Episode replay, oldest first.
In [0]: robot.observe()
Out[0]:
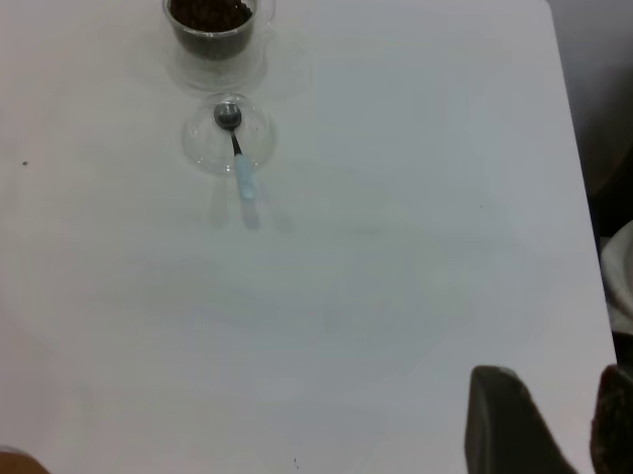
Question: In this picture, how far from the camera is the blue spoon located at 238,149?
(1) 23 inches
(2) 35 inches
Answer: (1)

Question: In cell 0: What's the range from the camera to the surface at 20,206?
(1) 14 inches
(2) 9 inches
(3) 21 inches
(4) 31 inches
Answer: (3)

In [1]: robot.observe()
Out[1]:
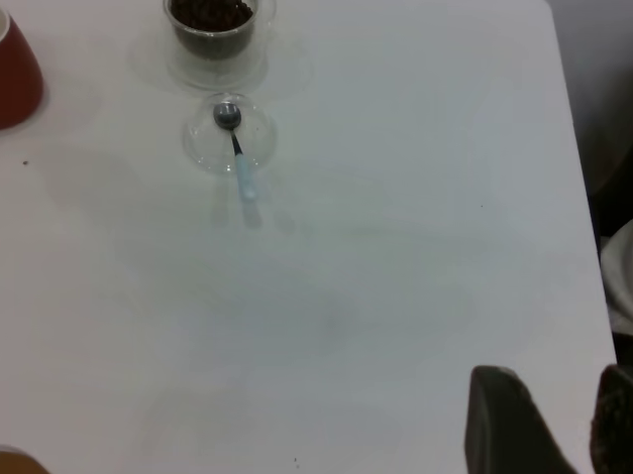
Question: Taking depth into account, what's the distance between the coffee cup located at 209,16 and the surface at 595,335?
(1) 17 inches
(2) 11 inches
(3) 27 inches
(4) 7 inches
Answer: (1)

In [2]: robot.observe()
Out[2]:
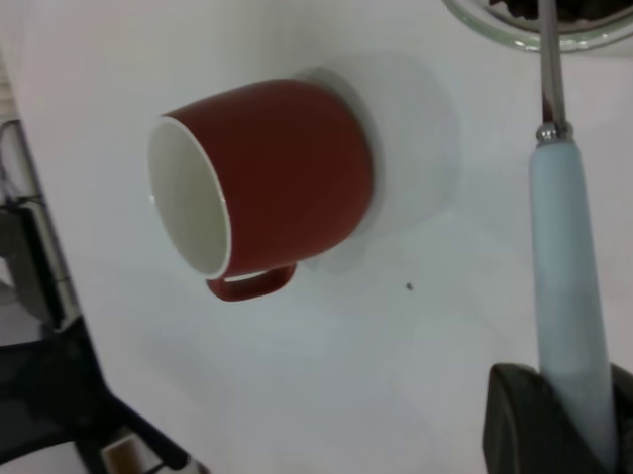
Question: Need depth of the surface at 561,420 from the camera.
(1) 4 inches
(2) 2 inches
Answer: (1)

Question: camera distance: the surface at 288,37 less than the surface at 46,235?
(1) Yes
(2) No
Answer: (1)

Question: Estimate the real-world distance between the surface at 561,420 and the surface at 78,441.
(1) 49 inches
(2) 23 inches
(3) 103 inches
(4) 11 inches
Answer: (3)

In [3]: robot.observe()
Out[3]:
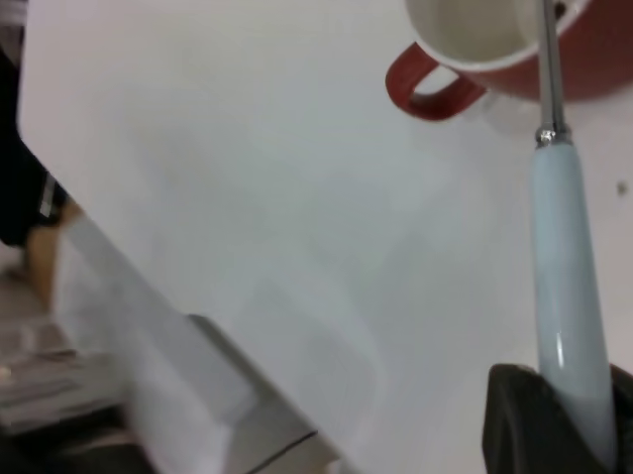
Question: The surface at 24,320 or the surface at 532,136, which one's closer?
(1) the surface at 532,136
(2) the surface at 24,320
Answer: (1)

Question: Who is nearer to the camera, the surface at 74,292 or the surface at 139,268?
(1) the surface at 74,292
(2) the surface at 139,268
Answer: (2)

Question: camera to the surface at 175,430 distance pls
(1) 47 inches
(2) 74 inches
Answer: (1)

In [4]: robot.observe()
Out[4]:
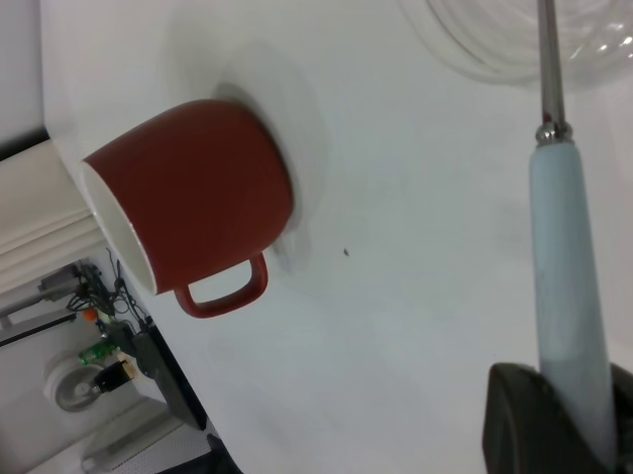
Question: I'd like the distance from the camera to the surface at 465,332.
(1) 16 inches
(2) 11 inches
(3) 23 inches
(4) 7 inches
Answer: (2)

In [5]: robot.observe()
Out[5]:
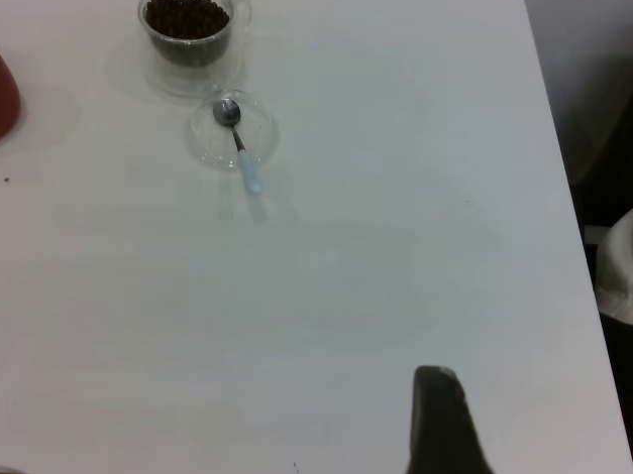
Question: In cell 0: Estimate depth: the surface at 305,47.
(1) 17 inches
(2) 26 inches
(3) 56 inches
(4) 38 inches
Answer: (2)

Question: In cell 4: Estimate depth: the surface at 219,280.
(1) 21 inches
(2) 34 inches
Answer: (1)

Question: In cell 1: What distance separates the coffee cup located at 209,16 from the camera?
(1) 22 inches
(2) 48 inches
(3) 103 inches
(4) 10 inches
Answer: (1)

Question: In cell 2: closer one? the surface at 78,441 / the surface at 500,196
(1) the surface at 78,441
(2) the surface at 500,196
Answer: (2)

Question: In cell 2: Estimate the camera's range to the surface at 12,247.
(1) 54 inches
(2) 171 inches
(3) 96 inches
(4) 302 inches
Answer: (1)

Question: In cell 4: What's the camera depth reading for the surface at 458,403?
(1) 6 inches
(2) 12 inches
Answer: (2)

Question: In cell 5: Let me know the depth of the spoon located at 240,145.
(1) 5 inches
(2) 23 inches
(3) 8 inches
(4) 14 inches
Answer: (2)

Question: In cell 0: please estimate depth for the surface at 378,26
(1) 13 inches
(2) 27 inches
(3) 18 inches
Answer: (2)

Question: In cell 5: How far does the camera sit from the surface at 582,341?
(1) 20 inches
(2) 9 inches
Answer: (1)

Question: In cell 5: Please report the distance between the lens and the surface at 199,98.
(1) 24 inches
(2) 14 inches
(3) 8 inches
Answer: (1)

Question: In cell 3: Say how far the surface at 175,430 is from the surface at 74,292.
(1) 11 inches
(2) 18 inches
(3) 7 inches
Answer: (2)

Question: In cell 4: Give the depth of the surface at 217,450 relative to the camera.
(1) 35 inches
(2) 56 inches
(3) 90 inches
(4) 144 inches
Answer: (3)

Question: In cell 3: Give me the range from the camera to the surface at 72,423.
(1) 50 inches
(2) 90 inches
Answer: (1)

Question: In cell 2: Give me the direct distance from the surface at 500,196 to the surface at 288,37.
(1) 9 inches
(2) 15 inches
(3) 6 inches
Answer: (3)

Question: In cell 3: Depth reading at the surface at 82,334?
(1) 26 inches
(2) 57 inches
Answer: (2)

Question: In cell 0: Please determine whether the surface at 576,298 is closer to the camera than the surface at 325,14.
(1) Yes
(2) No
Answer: (1)

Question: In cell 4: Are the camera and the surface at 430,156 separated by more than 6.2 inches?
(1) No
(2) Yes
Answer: (2)

